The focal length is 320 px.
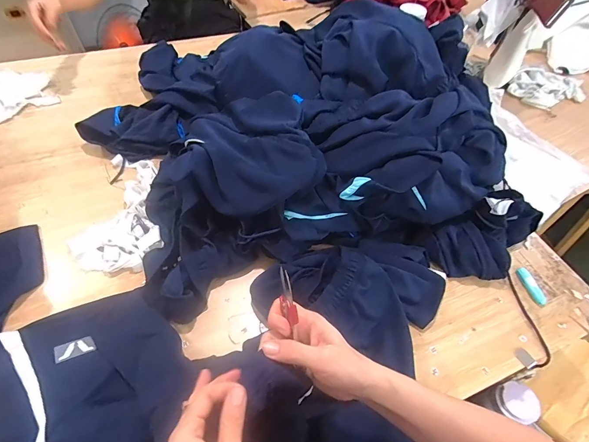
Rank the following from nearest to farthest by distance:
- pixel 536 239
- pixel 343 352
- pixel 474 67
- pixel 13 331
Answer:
pixel 343 352 < pixel 13 331 < pixel 536 239 < pixel 474 67

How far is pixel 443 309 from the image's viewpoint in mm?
540

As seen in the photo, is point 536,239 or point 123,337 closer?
point 123,337

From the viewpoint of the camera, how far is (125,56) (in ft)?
3.073

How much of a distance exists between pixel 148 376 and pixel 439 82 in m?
0.681

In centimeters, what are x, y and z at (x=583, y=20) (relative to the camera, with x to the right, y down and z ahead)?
(92.4, -64.0, 101.1)

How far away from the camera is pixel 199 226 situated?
55.1 cm

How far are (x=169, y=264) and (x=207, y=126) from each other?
0.257 metres

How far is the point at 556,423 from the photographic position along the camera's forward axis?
615 mm

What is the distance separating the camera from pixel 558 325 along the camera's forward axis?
1.743ft

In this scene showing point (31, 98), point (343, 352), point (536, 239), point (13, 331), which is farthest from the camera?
point (31, 98)

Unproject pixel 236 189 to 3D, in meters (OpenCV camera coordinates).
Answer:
(-0.096, -0.052, 0.521)

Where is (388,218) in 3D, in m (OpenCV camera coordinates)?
(0.174, -0.006, 0.589)

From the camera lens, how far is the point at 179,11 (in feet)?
3.382

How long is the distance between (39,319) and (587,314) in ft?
2.954

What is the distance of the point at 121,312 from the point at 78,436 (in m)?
0.163

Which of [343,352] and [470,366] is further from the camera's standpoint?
[470,366]

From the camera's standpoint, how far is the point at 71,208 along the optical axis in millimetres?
626

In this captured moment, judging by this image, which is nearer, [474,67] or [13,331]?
[13,331]

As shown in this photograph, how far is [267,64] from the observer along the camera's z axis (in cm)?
63.9

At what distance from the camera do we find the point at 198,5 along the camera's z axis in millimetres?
1008

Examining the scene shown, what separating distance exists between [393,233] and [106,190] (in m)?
0.585

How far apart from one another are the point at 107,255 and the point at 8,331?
6.46 inches
